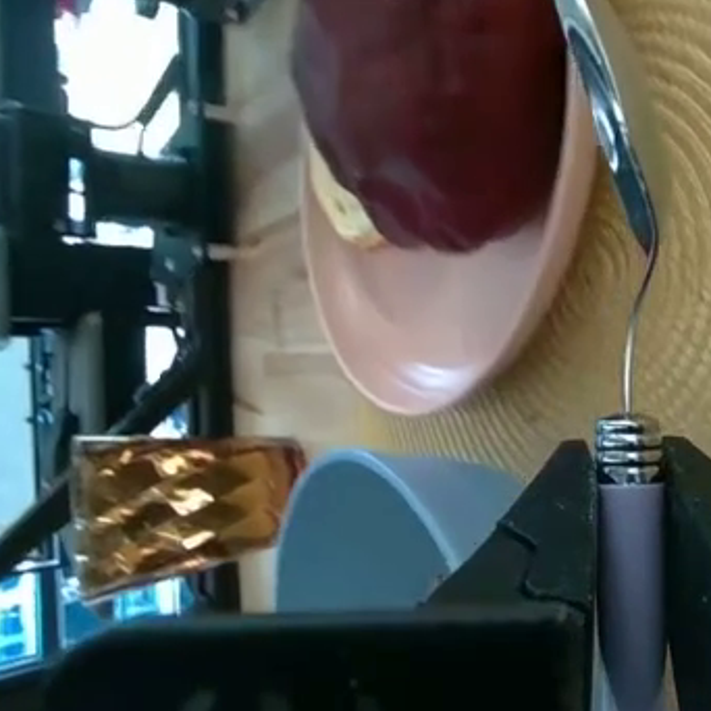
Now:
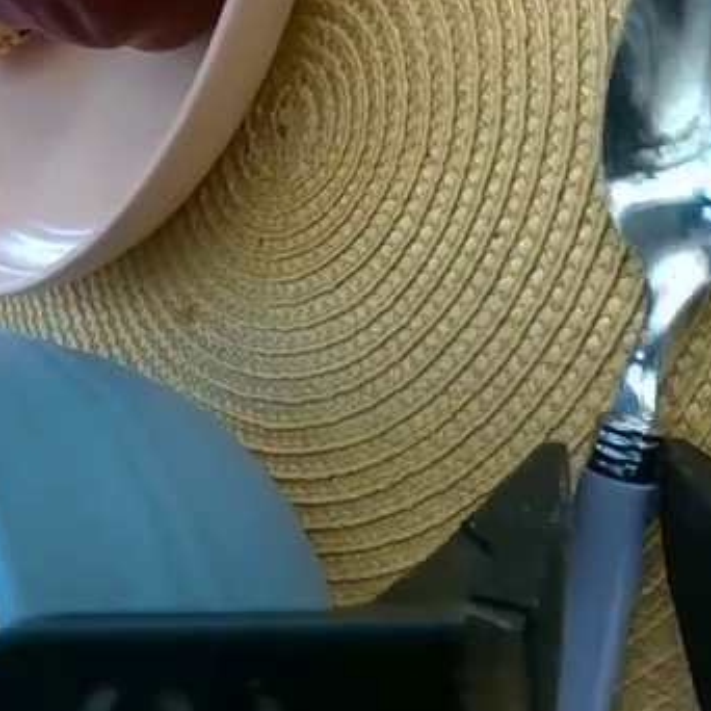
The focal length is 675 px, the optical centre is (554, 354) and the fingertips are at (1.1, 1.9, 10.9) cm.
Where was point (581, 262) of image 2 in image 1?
out of view
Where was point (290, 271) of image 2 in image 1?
[605, 386]
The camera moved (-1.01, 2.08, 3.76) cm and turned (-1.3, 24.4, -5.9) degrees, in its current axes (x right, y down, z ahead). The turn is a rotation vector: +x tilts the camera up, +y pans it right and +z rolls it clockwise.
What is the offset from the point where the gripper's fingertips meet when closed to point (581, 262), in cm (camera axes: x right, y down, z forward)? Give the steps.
Match in image 1: out of view, so can't triangulate
Estimated depth ≈ 11.4 cm
Right of the camera = (x - centre x) * depth / focal length = (581 - 554) * 11.4 / 675 = 0.5 cm
Down from the camera = (y - centre y) * depth / focal length = (262 - 354) * 11.4 / 675 = -1.6 cm
Offset = (right, down, depth) - fingertips = (0.5, -1.6, 11.4) - (1.1, 1.9, 10.9) = (-0.6, -3.5, 0.5) cm
Is that point where the fingertips would close? no
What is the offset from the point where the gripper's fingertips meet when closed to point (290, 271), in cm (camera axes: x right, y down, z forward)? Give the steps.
Match in image 1: (605, 386)
Lens distortion: small
Corrected for the turn = (605, 386) rotated by (1.3, -24.4, 5.9) degrees = (305, 362)
Parallax in y = 362 - 271 = 91 px
Pixels from centre = 362 - 354 = 8 px
Depth = (focal length * move down - pixels from centre * move ahead) / parallax = (675 * 2.08 - 8 * 3.76) / 91 = (1404 - 30.08) / 91 = 1373.92 / 91 = 15.1 cm
Right of the camera = (x - centre x) * depth / focal length = (290 - 554) * 15.1 / 675 = -5.9 cm
Down from the camera = (y - centre y) * depth / focal length = (271 - 354) * 15.1 / 675 = -1.9 cm
Offset = (right, down, depth) - fingertips = (-5.9, -1.9, 15.1) - (1.1, 1.9, 10.9) = (-7.0, -3.8, 4.2) cm
Is that point where the fingertips would close? no
